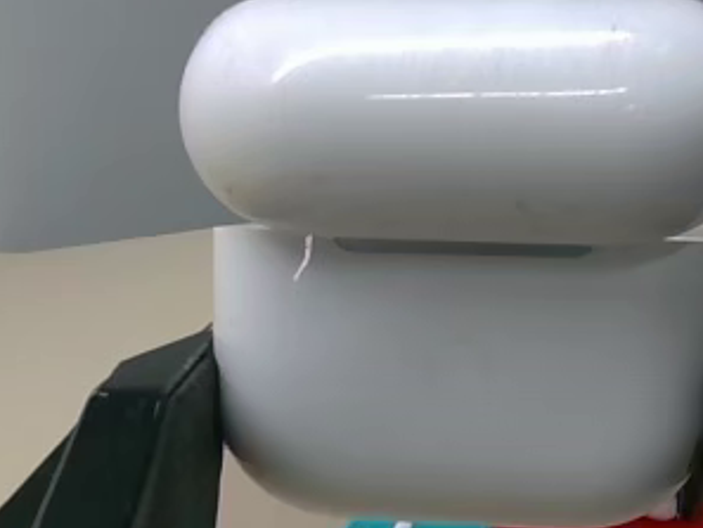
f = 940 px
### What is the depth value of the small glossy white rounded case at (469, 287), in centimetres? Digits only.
8.6

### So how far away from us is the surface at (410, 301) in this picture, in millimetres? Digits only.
86

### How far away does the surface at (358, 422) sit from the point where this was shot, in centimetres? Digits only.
8.9

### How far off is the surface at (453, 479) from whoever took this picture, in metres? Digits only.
0.089

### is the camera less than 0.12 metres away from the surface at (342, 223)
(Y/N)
Y.

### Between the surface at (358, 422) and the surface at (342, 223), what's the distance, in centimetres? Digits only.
2.0

